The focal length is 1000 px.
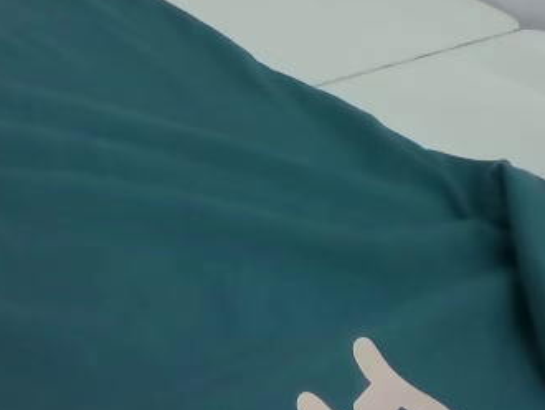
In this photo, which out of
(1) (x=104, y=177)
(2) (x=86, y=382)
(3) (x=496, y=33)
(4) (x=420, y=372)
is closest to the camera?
(2) (x=86, y=382)

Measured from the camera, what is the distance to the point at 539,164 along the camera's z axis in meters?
0.578

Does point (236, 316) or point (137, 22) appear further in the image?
point (137, 22)

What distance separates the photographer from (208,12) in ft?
2.140

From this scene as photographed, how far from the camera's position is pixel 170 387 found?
0.336m

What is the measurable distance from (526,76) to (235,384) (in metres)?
0.435

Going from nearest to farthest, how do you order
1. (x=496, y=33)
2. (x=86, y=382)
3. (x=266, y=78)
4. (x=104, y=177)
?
(x=86, y=382) → (x=104, y=177) → (x=266, y=78) → (x=496, y=33)

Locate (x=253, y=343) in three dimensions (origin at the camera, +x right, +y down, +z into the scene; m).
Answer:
(-0.007, 0.050, 0.366)

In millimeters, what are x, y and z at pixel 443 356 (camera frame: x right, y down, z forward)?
(65, 58, 389)

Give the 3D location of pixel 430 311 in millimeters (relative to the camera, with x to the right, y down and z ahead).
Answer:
(64, 43, 411)

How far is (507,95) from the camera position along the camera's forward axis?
2.183 ft

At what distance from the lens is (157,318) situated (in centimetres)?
36.5

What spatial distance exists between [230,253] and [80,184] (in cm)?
7.3

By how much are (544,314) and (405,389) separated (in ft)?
0.264

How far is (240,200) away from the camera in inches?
17.67

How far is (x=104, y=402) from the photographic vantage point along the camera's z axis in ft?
1.059

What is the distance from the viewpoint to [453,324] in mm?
408

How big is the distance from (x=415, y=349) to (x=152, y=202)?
0.127 meters

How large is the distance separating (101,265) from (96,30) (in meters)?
0.228

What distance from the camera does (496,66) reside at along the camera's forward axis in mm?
706

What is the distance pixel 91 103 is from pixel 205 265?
134 millimetres

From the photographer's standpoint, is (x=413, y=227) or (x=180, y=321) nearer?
(x=180, y=321)

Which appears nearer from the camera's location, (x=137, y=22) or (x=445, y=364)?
(x=445, y=364)
